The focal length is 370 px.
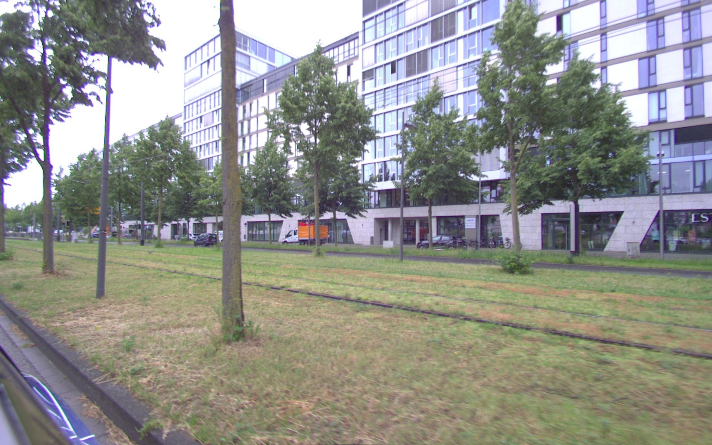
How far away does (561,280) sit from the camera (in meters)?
10.2

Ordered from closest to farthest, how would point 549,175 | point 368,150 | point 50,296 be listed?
1. point 50,296
2. point 368,150
3. point 549,175

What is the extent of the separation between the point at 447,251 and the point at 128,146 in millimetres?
28013

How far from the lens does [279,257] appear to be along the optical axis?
18952 millimetres

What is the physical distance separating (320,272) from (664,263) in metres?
16.1

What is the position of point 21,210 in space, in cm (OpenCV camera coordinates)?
(-6914, -219, 7769)

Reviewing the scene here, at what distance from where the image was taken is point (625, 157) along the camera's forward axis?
1785cm

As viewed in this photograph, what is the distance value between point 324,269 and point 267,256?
799 centimetres

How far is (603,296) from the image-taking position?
7.48m

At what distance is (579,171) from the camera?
22942mm

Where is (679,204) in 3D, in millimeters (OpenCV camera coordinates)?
(25602, -1290, 28750)

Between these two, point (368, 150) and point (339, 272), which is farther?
point (368, 150)

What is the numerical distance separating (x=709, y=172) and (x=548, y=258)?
19.5 meters

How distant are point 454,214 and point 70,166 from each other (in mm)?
45578

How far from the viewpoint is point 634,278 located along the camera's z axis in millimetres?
10484

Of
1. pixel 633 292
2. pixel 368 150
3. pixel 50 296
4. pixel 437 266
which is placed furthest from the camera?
pixel 368 150

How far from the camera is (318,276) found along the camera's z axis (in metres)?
10.7

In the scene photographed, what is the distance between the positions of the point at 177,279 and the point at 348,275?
4.88 m

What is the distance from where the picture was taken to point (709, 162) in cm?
2797

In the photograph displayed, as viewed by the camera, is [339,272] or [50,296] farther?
[339,272]

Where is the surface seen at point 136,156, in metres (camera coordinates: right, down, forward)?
(-18.49, -5.47, 31.99)

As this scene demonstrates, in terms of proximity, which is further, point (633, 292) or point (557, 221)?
point (557, 221)

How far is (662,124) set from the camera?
29563mm
